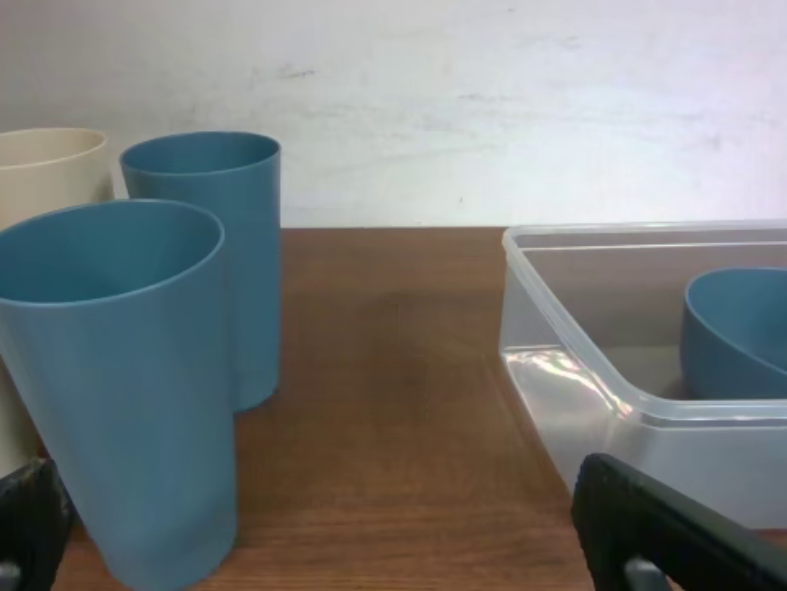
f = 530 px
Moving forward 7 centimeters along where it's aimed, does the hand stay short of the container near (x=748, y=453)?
yes
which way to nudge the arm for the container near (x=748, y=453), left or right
The answer is right.
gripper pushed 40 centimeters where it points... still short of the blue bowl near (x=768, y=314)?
no
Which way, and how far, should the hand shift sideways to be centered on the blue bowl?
Best guess: 31.2 centimeters right.
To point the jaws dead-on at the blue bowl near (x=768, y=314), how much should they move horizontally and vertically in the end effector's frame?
Shift 31.2 centimeters right and 10.3 centimeters down.
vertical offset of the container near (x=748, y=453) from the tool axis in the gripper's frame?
It's 9.2 centimeters down.
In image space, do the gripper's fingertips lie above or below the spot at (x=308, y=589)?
The gripper's fingertips appear above the spot at (x=308, y=589) in the photo.
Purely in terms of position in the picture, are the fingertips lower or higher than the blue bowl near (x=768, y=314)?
In the picture, the fingertips appear lower than the blue bowl near (x=768, y=314).
